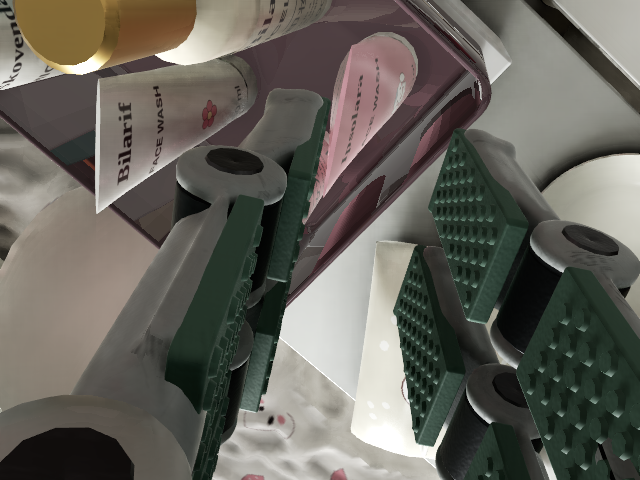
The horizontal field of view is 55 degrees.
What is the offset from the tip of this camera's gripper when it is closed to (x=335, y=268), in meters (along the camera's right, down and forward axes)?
(0.002, 0.020, 0.347)

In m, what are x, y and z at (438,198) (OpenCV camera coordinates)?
(0.026, -0.009, 0.135)

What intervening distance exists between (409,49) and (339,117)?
0.113 meters

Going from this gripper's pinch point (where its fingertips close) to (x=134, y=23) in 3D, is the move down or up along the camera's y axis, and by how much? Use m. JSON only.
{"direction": "up", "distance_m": 0.046}

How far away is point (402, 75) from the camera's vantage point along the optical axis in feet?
0.798

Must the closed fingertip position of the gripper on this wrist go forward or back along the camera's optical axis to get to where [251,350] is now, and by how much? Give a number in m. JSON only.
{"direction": "back", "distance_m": 0.027}

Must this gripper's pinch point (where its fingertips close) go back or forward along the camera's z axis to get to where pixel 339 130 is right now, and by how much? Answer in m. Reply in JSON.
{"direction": "forward", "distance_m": 0.057}

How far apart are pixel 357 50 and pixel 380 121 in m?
0.049

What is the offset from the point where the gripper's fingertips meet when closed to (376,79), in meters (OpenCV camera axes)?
(0.009, -0.057, 0.078)

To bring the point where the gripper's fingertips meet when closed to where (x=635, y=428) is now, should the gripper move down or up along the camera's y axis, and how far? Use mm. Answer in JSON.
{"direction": "down", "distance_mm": 17}

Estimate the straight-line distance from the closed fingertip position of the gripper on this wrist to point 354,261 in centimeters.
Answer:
34.2

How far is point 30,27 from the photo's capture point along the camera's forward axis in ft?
0.393

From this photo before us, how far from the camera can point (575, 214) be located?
1.367 ft

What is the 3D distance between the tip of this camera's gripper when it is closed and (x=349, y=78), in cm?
7.1

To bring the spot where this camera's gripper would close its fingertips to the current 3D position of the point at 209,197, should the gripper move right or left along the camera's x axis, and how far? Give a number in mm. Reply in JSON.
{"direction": "left", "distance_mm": 25}

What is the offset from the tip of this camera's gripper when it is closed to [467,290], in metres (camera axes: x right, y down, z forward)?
(0.016, 0.007, -0.023)

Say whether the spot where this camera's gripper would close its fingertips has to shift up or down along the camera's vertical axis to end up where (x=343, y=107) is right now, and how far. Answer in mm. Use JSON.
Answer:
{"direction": "up", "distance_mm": 42}

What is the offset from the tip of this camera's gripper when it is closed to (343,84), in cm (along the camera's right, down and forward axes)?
(-0.3, -4.8, 5.1)

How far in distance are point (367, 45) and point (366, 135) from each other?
31mm

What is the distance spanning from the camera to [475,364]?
114 millimetres
